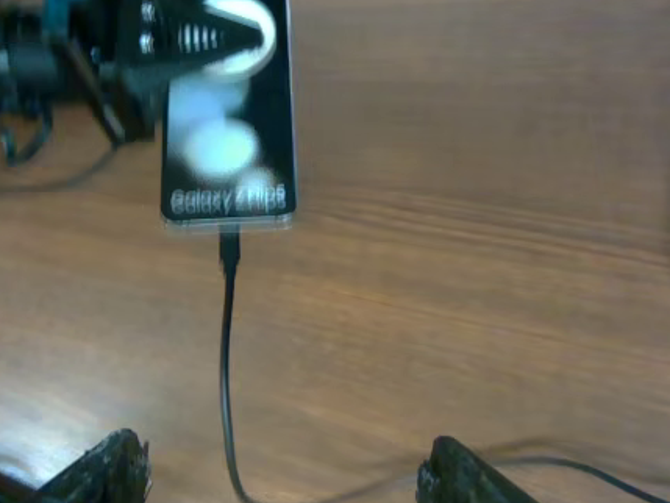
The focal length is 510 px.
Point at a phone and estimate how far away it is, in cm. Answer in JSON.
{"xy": [227, 177], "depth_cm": 27.0}
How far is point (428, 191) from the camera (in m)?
0.455
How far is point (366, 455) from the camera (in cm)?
38.7
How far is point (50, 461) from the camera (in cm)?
47.6
